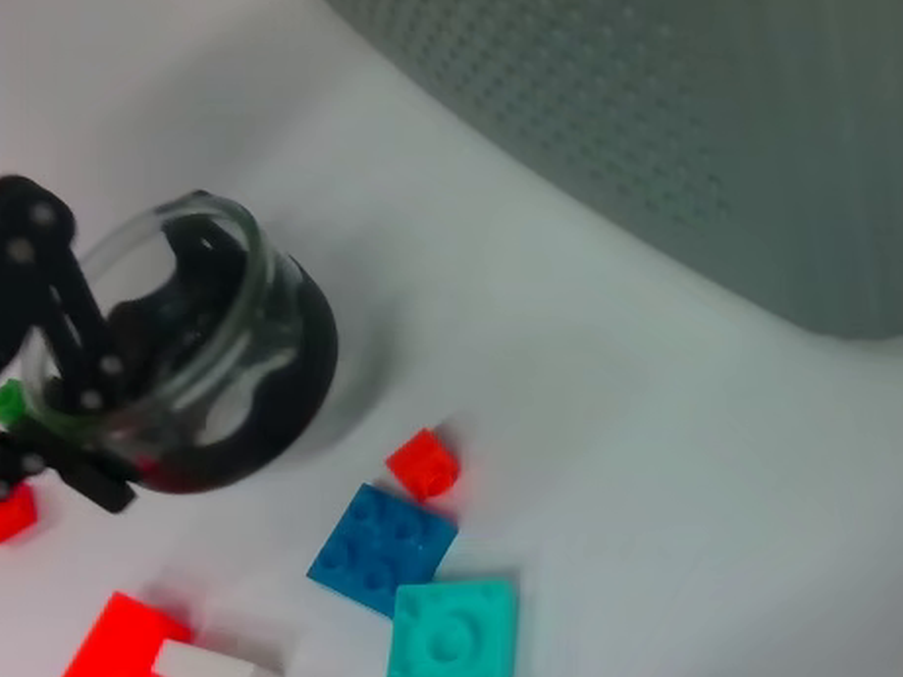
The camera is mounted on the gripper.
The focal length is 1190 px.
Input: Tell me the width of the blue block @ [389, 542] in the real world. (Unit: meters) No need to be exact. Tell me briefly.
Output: Width-wise, the blue block @ [389, 542] comes in at 0.03 meters.
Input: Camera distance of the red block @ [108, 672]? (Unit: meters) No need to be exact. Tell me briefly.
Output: Measured from the camera, the red block @ [108, 672] is 0.34 meters away.
